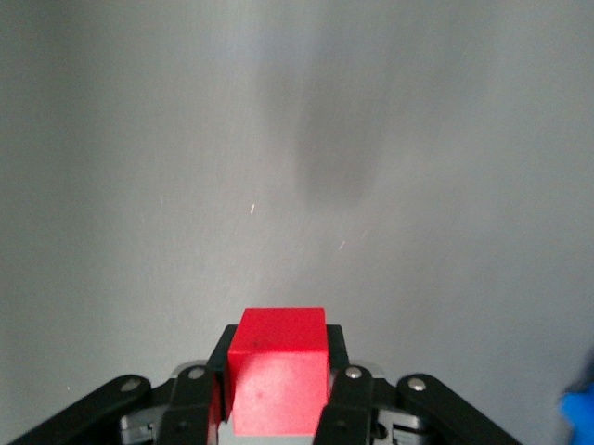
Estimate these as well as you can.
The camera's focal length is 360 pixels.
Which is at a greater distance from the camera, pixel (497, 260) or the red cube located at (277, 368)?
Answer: pixel (497, 260)
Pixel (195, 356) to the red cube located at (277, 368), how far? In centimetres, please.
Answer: around 19.0 centimetres
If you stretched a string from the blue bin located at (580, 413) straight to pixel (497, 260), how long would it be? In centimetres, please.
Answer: around 13.4 centimetres
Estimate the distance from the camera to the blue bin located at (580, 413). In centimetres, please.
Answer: around 26.9 centimetres
